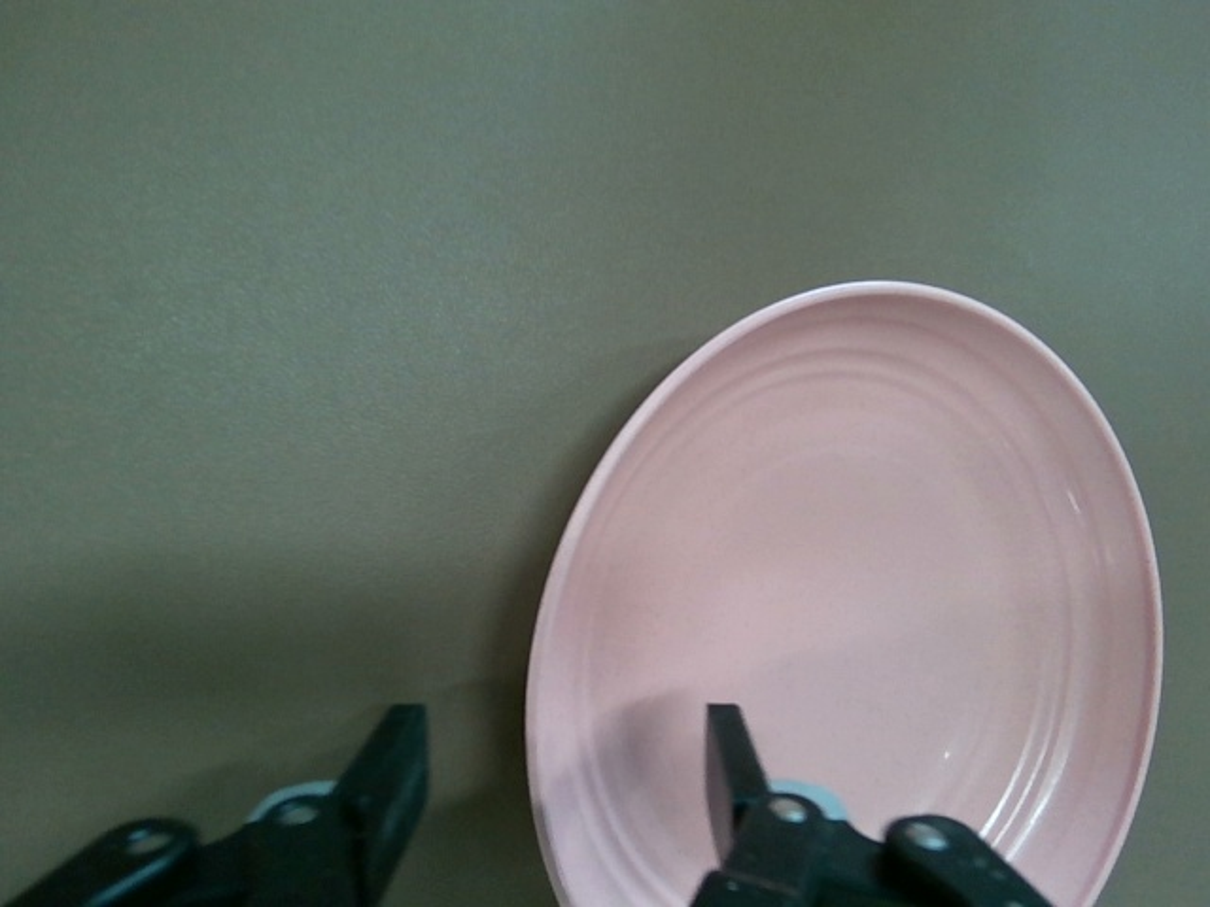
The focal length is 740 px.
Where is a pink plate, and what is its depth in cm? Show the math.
Pixel: (863, 530)
Edge pixels: (842, 286), (844, 802)
Apparent size = sqrt((844 - 842)^2 + (802 - 286)^2) = 516 px
Real size ≈ 14.0 cm
Depth = focal length * real size / apparent size = 740 * 14.0 / 516 = 20.1 cm
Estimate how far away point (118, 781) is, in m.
0.140
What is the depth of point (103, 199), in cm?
14.1
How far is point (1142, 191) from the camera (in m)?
0.259
